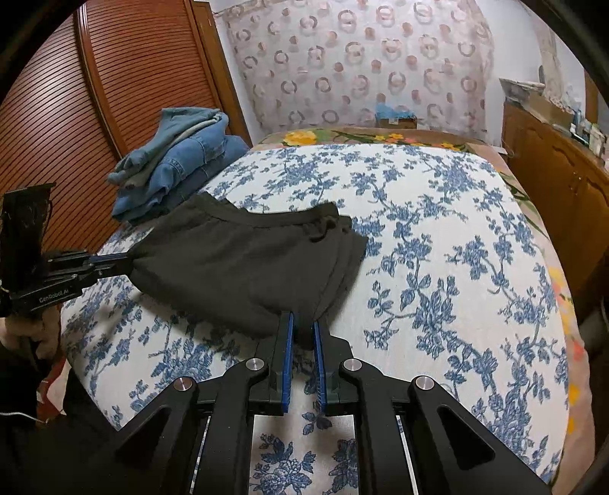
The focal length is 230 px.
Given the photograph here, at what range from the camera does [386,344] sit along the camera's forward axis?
147 millimetres

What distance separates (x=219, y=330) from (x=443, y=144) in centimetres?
133.6

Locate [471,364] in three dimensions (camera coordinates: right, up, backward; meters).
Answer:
(0.110, -0.068, -0.119)

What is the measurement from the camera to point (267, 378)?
0.077 meters

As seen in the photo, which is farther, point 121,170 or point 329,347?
point 121,170

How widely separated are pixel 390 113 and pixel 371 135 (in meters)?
0.646

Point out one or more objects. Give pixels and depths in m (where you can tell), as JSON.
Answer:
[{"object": "black pants", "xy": [247, 259], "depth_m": 0.197}, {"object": "brown door", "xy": [125, 76]}, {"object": "flowery bed", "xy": [438, 267], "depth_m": 0.179}]

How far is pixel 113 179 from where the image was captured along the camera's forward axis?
322 millimetres

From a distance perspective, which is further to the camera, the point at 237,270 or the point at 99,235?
the point at 99,235

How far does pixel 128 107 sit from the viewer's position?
0.618 metres

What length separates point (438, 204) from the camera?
0.765 ft

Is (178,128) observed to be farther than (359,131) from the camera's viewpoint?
No

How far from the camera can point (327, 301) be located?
156 millimetres

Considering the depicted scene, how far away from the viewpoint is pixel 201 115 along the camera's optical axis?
37.3 centimetres

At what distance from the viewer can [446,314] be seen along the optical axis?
14.9 cm

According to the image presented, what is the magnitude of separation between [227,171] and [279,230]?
286 millimetres

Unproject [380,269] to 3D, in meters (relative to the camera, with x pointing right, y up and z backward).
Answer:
(0.063, -0.007, -0.191)

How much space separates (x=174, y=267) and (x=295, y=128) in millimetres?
2206
